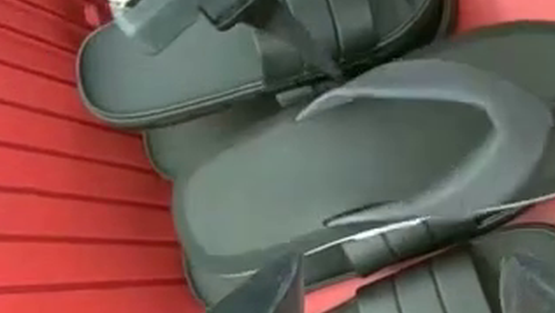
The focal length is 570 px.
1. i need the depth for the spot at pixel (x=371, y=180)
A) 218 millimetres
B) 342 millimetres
B
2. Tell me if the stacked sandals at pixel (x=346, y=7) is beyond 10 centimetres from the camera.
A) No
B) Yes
B
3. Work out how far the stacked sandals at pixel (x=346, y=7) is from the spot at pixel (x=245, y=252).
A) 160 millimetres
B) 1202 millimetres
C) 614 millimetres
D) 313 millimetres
A
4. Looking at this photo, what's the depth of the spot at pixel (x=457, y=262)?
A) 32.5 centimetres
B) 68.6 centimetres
A
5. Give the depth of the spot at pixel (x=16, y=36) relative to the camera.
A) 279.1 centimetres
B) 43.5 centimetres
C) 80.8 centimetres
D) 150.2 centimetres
B
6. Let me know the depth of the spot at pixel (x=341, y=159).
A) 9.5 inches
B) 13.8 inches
B
